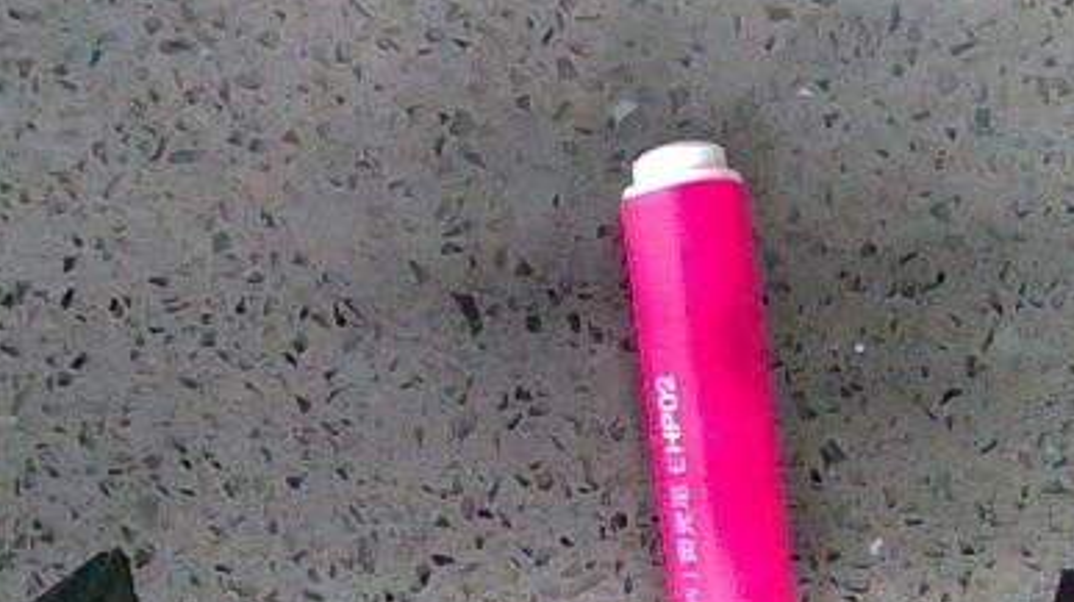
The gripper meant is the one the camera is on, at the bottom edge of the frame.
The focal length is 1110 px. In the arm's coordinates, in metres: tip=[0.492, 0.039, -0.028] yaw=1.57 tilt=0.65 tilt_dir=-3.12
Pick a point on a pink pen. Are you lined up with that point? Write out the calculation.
Pink pen: at (725, 578)
Where the gripper would land if it went straight down: (551, 559)
Gap right in the picture ≈ 0.020 m
Gap up in the picture ≈ -0.001 m
Picture right, in the arm's axes = (cos(yaw), sin(yaw)) = (cos(1.57), sin(1.57)) = (0.001, 1.000)
Picture up, in the arm's axes = (-sin(yaw), cos(yaw)) = (-1.000, 0.001)
Move = gap right × picture right + gap up × picture up = 0.020 × (0.001, 1.000) + (-0.001) × (-1.000, 0.001) = (0.001, 0.020) m
New position = tip + move = (0.492, 0.039) + (0.001, 0.020) = (0.493, 0.059) m
Length of the move = √(0.001² + 0.020²) = 0.02002 m
Lined up (within 0.02 m)? 0.02002 ≥ 0.02, so no
